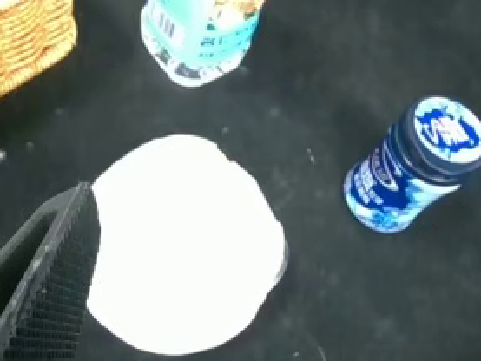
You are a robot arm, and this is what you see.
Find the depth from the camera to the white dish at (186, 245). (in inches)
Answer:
10.7
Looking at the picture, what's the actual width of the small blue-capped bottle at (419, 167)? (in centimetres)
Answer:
4.3
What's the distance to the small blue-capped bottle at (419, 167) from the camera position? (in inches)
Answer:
11.1
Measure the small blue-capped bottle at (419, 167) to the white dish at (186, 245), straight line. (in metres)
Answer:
0.122
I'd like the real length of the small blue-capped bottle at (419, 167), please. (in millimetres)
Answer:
87
